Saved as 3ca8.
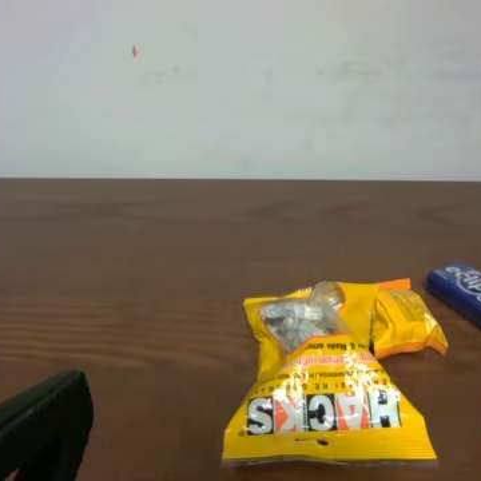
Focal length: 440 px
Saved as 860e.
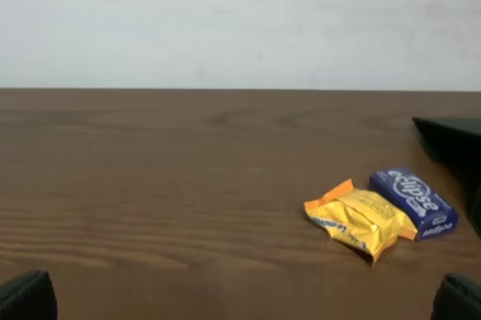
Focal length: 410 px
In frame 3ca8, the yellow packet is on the right.
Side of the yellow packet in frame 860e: right.
